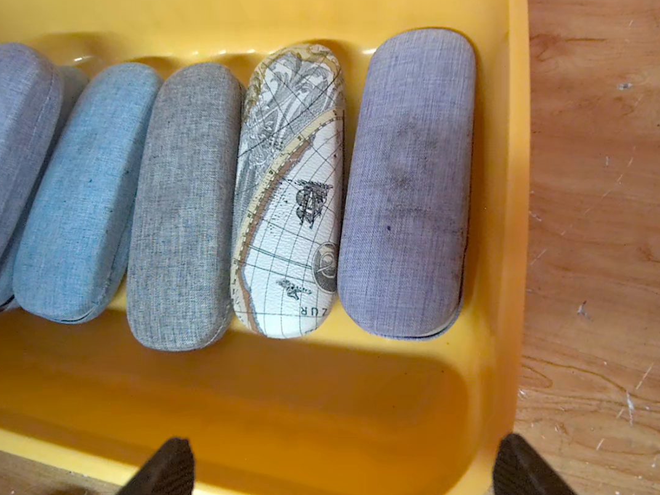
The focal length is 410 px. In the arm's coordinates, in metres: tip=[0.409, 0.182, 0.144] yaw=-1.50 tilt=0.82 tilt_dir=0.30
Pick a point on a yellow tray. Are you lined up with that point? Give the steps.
Yellow tray: pixel (343, 430)
Spot straight below the gripper: (407, 416)
Offset right in the image ≈ -0.033 m
Offset up in the image ≈ -0.007 m
Image right, in the arm's axes = (cos(yaw), sin(yaw)) = (cos(-1.50), sin(-1.50)) = (0.071, -0.997)
Image up, in the arm's axes = (-sin(yaw), cos(yaw)) = (0.997, 0.071)
Move = offset right × image right + offset up × image up = -0.033 × (0.071, -0.997) + (-0.007) × (0.997, 0.071) = (-0.009, 0.032) m
Goal = tip + move = (0.409, 0.182) + (-0.009, 0.032) = (0.400, 0.214) m
Distance to move = √((-0.009)² + 0.032²) = 0.033 m
Lined up (within 0.02 m)? 0.033 ≥ 0.02, so no
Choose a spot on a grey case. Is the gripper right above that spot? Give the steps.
Grey case: pixel (404, 230)
Spot straight below the gripper: (407, 416)
Offset right in the image ≈ 0.006 m
Offset up in the image ≈ 0.079 m
Image right, in the arm's axes = (cos(yaw), sin(yaw)) = (cos(-1.50), sin(-1.50)) = (0.071, -0.997)
Image up, in the arm's axes = (-sin(yaw), cos(yaw)) = (0.997, 0.071)
Move = offset right × image right + offset up × image up = 0.006 × (0.071, -0.997) + 0.079 × (0.997, 0.071) = (0.079, 0.000) m
Goal = tip + move = (0.409, 0.182) + (0.079, 0.000) = (0.488, 0.182) m
Distance to move = √(0.079² + 0.000²) = 0.079 m
Lined up (within 0.02 m)? 0.079 ≥ 0.02, so no
